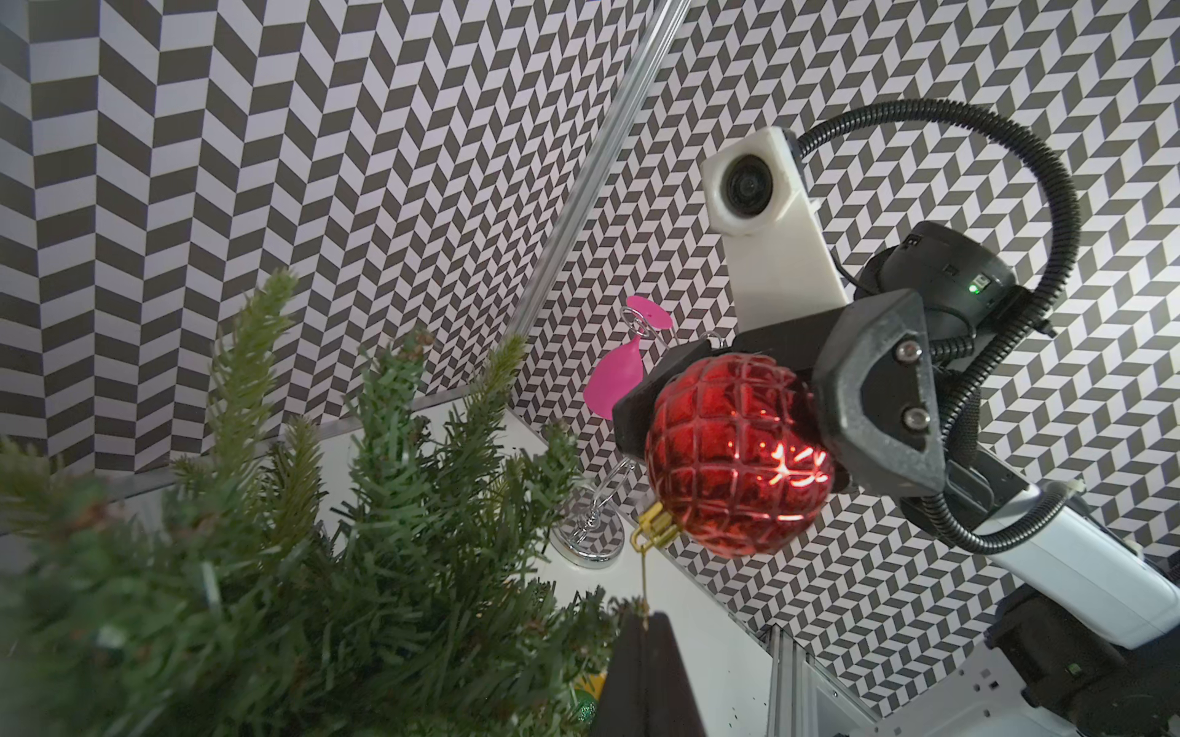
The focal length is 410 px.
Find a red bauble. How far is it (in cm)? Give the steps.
Location: (739, 477)
Opposite edges: (653, 486), (810, 430)
Size in pixels = √((810 − 653)² + (486 − 430)²) = 167 px
Real size ≈ 4.6 cm
Depth = focal length × real size ÷ size in pixels = 410 × 4.6 ÷ 167 = 11.3 cm
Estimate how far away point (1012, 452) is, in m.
0.581
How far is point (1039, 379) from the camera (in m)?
0.552
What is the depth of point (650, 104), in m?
0.661
